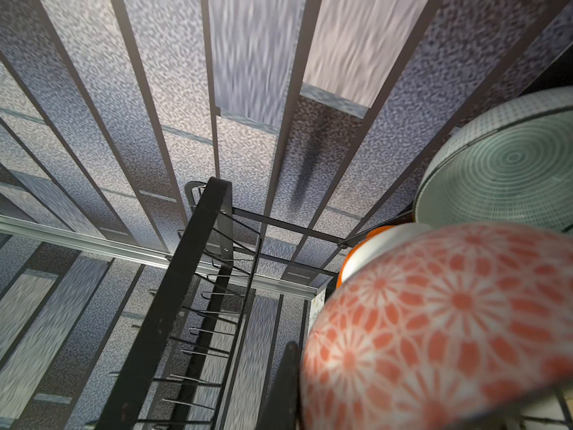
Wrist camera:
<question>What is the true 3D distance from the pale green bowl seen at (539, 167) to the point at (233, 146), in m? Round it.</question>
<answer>0.33</answer>
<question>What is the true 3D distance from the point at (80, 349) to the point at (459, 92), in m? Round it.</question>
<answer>0.93</answer>
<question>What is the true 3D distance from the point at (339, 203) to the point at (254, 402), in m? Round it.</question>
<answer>0.58</answer>
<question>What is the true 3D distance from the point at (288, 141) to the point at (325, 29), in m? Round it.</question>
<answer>0.13</answer>
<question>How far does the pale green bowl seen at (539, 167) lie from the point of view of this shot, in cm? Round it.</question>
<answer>14</answer>
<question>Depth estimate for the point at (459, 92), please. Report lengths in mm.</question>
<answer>232</answer>
